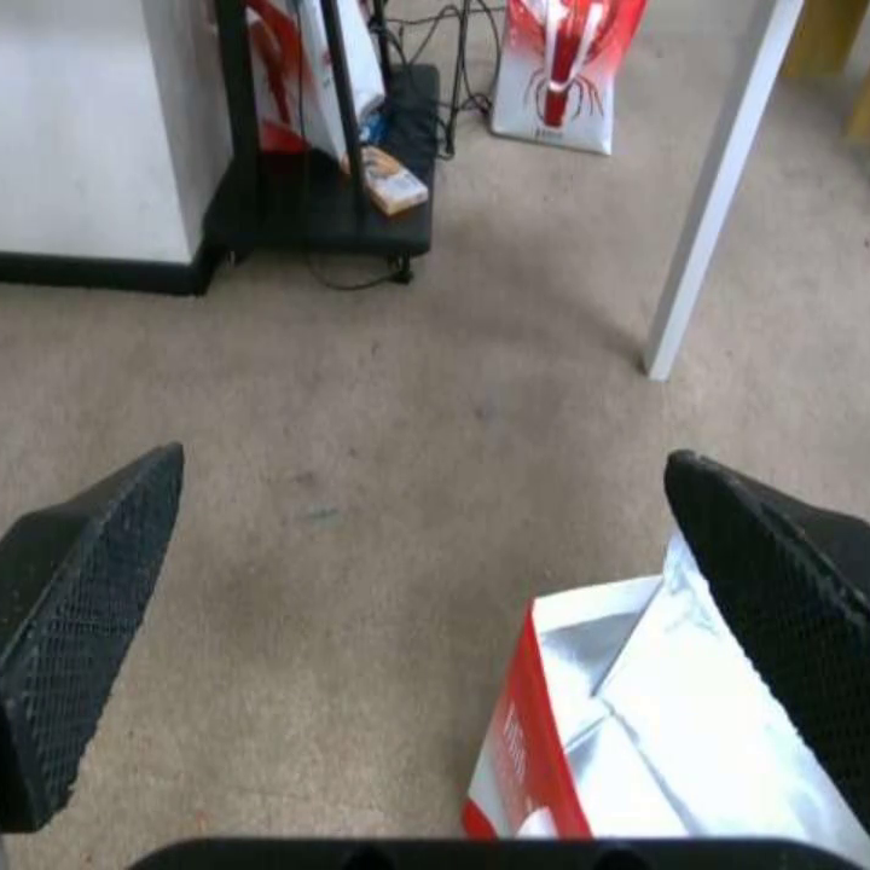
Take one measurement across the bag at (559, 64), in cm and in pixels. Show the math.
Physical span: about 26.1 cm
Endpoints: (501, 54), (614, 75)
Span in the image = sqrt((614 - 501)^2 + (75 - 54)^2) = 115 px
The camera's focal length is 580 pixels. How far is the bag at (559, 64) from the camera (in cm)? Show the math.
Distance from the camera = focal length * physical span / span in the image = 580 * 26.1 / 115 = 131.6 cm
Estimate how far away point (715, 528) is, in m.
0.10
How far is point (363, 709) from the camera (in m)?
0.64
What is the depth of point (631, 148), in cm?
146.3
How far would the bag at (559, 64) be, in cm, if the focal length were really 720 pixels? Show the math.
Distance from the camera = focal length * physical span / span in the image = 720 * 26.1 / 115 = 163.4 cm
